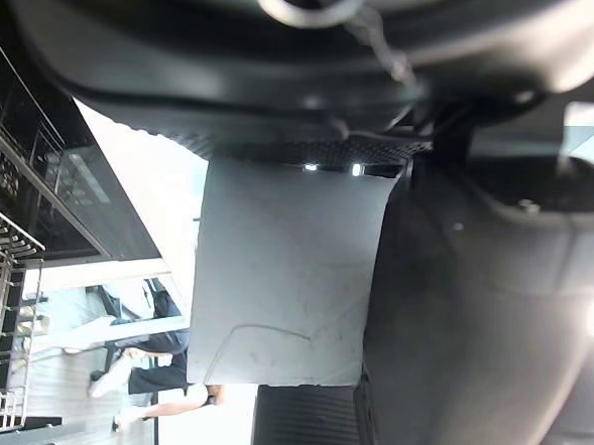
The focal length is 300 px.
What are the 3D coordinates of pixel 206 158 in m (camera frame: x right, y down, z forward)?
(-0.024, -0.017, 0.083)

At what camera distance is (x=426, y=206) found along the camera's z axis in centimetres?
5.3

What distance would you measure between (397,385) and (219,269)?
5.1cm

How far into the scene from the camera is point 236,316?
3.13 inches

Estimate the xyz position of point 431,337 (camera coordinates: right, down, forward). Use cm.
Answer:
(2.5, 2.1, 5.4)

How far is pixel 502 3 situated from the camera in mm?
36

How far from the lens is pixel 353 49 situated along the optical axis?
4.2cm

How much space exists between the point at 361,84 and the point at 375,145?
0.064 feet

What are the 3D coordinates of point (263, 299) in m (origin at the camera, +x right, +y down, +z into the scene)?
(-0.009, 0.020, 0.079)

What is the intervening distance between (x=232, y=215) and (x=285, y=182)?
0.017 meters

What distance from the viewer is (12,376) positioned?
524 mm

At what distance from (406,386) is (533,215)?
39 mm

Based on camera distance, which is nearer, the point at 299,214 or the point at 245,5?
the point at 245,5

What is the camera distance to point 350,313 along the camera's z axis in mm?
77

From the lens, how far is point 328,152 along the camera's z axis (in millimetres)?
72

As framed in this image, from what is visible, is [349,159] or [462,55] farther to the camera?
[349,159]

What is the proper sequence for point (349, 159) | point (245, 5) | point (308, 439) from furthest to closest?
point (308, 439), point (349, 159), point (245, 5)

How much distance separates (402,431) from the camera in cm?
6.0

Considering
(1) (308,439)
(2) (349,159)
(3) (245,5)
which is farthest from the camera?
(1) (308,439)

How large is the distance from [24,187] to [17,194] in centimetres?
3.0

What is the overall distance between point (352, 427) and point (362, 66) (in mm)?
127

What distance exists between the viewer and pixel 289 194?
0.082 meters
